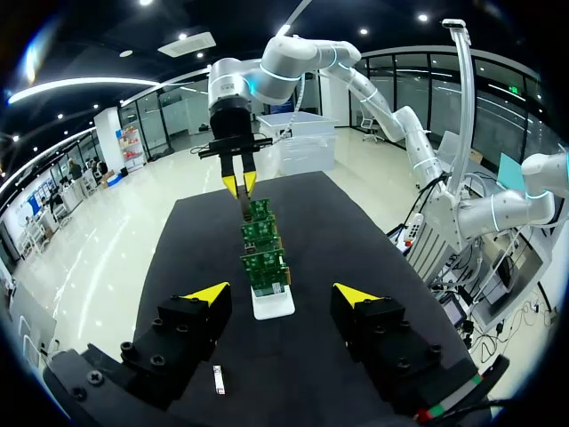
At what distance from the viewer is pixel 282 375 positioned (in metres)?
0.23

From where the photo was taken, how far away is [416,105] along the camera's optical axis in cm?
287.7

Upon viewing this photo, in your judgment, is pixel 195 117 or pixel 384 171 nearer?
pixel 384 171

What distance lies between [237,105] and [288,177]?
0.60m

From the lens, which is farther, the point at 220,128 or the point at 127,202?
the point at 127,202

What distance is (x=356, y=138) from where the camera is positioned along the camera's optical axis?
4.61m

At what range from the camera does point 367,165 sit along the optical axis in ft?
9.77

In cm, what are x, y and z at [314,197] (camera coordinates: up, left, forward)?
(6.8, -10.1, 67.5)

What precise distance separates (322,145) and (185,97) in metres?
4.53

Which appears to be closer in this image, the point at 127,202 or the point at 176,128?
the point at 127,202

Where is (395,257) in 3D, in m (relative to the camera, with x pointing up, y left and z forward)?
(-0.104, -0.276, 0.410)

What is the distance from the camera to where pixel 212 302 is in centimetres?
7.9

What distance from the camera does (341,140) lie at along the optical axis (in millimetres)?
4348

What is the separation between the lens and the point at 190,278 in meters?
0.41

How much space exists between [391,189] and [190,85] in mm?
5751

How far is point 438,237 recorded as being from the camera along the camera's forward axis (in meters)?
0.55

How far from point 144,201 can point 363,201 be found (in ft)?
11.49
